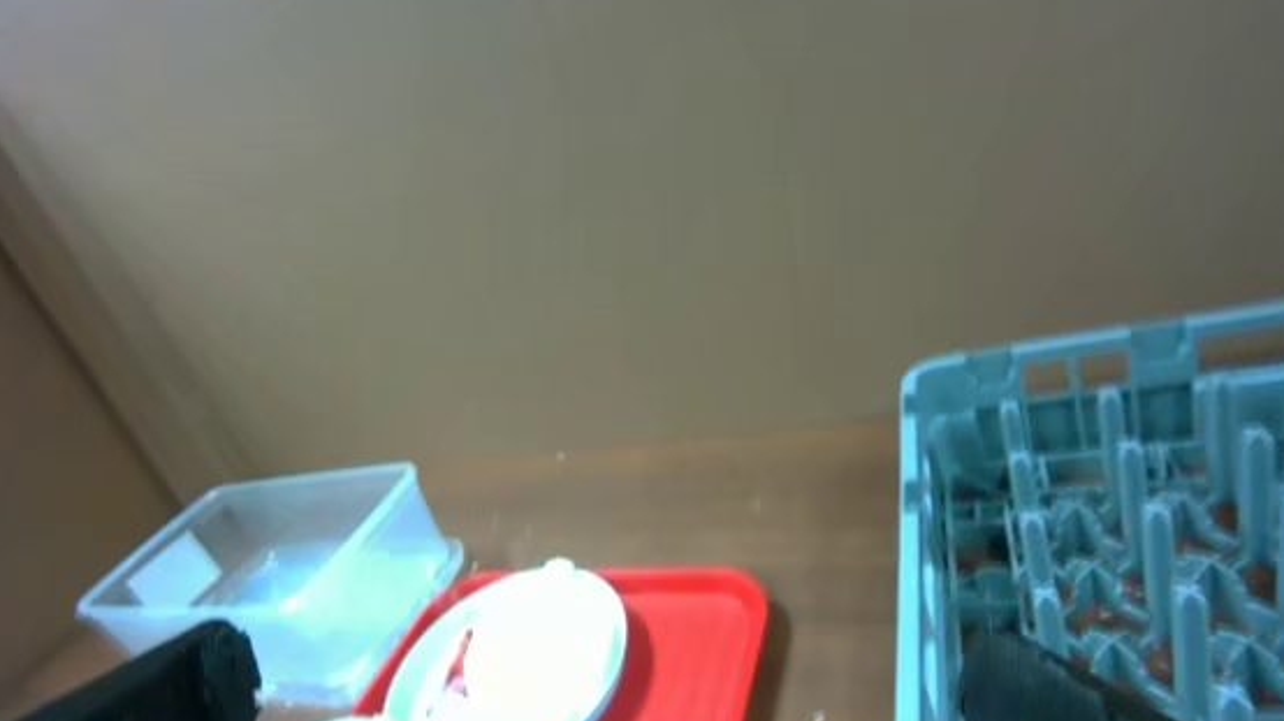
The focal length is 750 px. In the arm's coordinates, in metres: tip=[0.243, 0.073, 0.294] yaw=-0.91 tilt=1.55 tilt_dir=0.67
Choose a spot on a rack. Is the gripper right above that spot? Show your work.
Rack: at (1146, 525)
Where the gripper would land: below the image
Offset right in the image ≈ 0.188 m
Offset up in the image ≈ 0.219 m
Image right, in the arm's axes = (cos(yaw), sin(yaw)) = (cos(-0.91), sin(-0.91)) = (0.614, -0.790)
Image up, in the arm's axes = (-sin(yaw), cos(yaw)) = (0.790, 0.614)
Move = offset right · image right + offset up · image up = 0.188 · (0.614, -0.790) + 0.219 · (0.790, 0.614) = (0.288, -0.014) m
Target = tip + move = (0.243, 0.073) + (0.288, -0.014) = (0.531, 0.059) m
Length of the move = √(0.288² + (-0.014)²) = 0.288 m
Lined up (within 0.02 m)? 0.288 ≥ 0.02, so no
